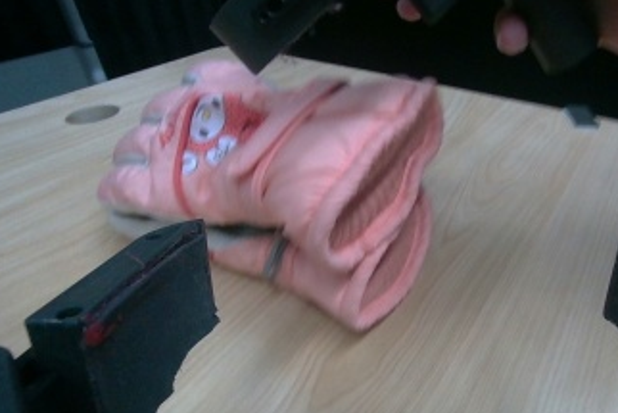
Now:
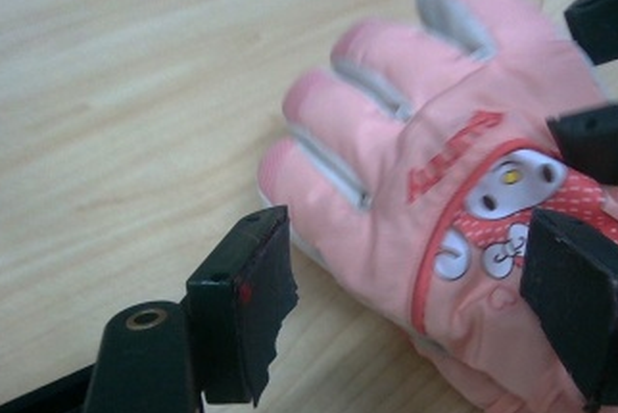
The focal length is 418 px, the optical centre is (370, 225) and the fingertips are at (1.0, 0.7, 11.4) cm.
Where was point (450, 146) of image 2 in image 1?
[175, 116]
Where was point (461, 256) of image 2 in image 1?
[193, 161]
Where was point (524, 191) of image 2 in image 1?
[216, 119]
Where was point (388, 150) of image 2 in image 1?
[153, 136]
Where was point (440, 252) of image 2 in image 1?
[183, 164]
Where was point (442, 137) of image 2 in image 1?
[171, 114]
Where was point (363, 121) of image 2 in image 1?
[147, 131]
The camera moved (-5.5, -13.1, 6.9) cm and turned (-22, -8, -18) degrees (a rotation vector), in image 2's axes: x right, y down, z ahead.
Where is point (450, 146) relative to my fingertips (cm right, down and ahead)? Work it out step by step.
In image 1: (175, 116)
Lens distortion: small
Without the rotation = (175, 116) rotated by (22, 8, 18) degrees = (284, -132)
Disparity in y = -132 - 146 = -278 px
Pixels from centre = -132 - 225 = -357 px
Depth = (focal length * move down - pixels from centre * move ahead) / disparity = (418 * (-13.1) - (-357) * 6.9) / (-278) = (-5475.8 - (-2463.3)) / (-278) = -3012.5 / (-278) = 10.8 cm
Right of the camera = (x - centre x) * depth / focal length = (450 - 370) * 10.8 / 418 = 2.1 cm
Down from the camera = (y - centre y) * depth / focal length = (146 - 225) * 10.8 / 418 = -2.0 cm
From the fingertips = (right, down, depth) - fingertips = (2.1, -2.0, 10.8) - (1.0, 0.7, 11.4) = (1.1, -2.7, -0.6) cm
Between the fingers? no
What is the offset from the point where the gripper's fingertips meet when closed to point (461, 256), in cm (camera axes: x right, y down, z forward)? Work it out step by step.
In image 1: (193, 161)
Lens distortion: small
Without the rotation = (193, 161) rotated by (22, 8, 18) degrees = (293, -65)
Disparity in y = -65 - 256 = -321 px
Pixels from centre = -65 - 225 = -290 px
Depth = (focal length * move down - pixels from centre * move ahead) / disparity = (418 * (-13.1) - (-290) * 6.9) / (-321) = (-5475.8 - (-2001)) / (-321) = -3474.8 / (-321) = 10.8 cm
Right of the camera = (x - centre x) * depth / focal length = (461 - 370) * 10.8 / 418 = 2.4 cm
Down from the camera = (y - centre y) * depth / focal length = (256 - 225) * 10.8 / 418 = 0.8 cm
From the fingertips = (right, down, depth) - fingertips = (2.4, 0.8, 10.8) - (1.0, 0.7, 11.4) = (1.4, 0.1, -0.6) cm
Between the fingers? yes
